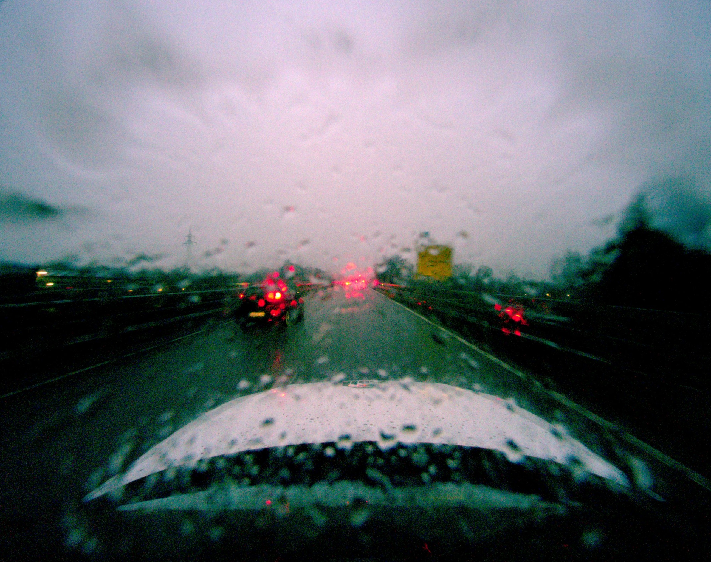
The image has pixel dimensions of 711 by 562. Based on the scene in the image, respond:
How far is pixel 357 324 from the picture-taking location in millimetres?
9234

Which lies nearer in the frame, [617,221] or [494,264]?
[494,264]

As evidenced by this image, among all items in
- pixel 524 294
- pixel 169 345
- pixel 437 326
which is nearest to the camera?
pixel 524 294

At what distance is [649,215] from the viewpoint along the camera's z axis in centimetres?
3483

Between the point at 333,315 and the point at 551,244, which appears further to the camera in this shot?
the point at 551,244

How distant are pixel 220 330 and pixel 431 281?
588 inches

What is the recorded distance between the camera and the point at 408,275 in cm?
1932

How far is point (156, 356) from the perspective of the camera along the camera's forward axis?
215 inches

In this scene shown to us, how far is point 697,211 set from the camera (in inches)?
1248

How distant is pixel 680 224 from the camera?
3238 cm

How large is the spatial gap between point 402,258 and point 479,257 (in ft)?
17.3

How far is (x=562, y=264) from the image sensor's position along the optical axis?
2377cm

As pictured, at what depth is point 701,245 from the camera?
3243 centimetres

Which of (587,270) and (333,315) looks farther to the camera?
(587,270)

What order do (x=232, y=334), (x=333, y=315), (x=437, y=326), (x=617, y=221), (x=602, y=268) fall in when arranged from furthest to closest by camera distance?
(x=617, y=221) > (x=602, y=268) > (x=333, y=315) > (x=437, y=326) > (x=232, y=334)

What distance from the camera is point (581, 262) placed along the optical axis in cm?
2304

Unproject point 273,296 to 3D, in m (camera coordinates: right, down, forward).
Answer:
(-2.47, 0.49, 7.59)

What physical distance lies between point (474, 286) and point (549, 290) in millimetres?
10970

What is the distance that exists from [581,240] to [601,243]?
1.38 metres

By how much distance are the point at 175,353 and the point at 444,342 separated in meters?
5.99

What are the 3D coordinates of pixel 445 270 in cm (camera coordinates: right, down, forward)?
(607, -62, 1896)

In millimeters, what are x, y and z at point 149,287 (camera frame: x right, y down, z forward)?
(-13403, 512, 16882)

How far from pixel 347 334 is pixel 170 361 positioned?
157 inches
